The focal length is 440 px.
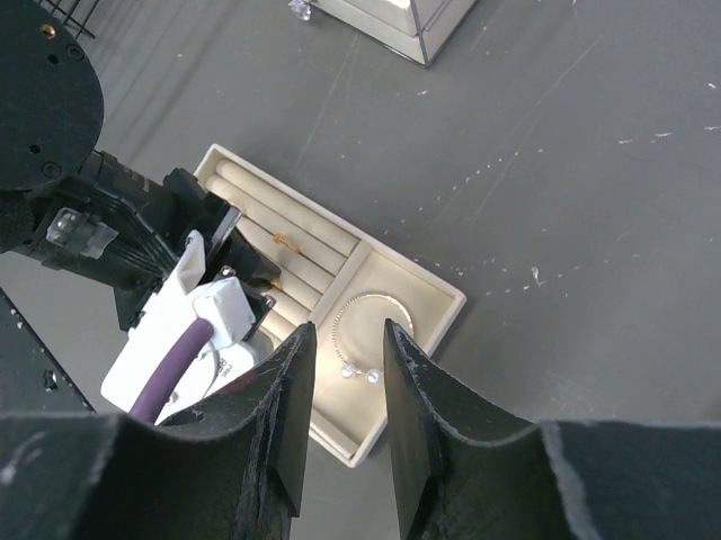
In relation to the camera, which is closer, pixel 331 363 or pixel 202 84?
pixel 331 363

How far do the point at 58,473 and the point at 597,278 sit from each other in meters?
0.305

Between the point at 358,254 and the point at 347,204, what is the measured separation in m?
0.047

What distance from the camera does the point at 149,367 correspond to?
0.163 m

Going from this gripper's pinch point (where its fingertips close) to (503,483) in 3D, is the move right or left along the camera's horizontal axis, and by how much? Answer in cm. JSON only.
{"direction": "right", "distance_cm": 1.8}

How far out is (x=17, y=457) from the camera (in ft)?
0.105

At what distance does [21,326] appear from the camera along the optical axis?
409 mm

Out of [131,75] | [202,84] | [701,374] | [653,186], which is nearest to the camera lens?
[701,374]

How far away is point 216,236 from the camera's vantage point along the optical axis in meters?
0.207

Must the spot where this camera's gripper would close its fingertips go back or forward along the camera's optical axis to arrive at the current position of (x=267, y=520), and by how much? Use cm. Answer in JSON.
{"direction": "back", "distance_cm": 7.8}

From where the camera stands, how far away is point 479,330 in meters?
0.297

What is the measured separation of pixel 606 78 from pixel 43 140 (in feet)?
1.077

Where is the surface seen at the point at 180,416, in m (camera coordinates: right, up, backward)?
(-0.031, -0.024, -0.075)

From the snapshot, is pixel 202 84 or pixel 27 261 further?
pixel 27 261

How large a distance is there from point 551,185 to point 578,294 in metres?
0.076

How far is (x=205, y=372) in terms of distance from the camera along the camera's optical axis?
166mm

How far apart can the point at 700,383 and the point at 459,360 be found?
0.459ft

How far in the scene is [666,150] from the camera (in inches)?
11.11

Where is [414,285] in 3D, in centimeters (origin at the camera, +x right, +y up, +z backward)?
(3.8, -0.8, -31.0)

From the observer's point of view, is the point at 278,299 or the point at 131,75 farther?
the point at 131,75

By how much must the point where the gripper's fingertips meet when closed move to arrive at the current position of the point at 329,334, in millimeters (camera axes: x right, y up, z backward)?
(-19, -24, -172)

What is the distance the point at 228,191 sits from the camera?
1.162 ft

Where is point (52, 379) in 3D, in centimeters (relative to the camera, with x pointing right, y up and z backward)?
(-27.6, -9.5, -39.0)

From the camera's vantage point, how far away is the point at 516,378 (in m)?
0.286

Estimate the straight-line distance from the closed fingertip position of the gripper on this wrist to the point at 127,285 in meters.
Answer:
0.130

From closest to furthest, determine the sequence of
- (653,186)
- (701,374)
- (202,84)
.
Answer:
(701,374) < (653,186) < (202,84)

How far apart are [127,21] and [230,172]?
0.745ft
